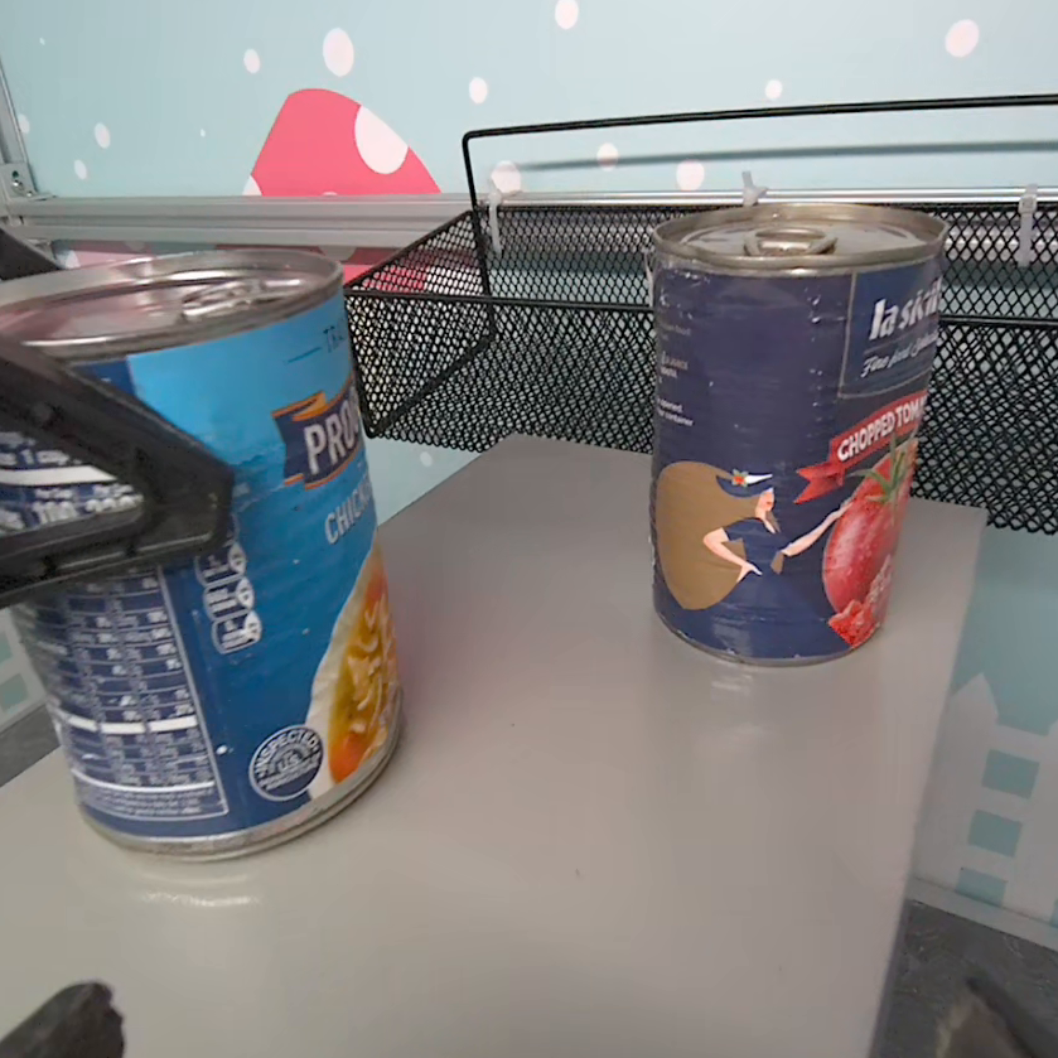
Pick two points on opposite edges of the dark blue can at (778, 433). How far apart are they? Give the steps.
True size ≈ 7.0 cm
Edge pixels: (655, 433), (917, 434)
Size in pixels = √((917 - 655)² + (434 - 433)²) = 262 px
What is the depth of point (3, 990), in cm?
16.9
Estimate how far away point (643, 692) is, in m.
0.239
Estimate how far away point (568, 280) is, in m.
0.557
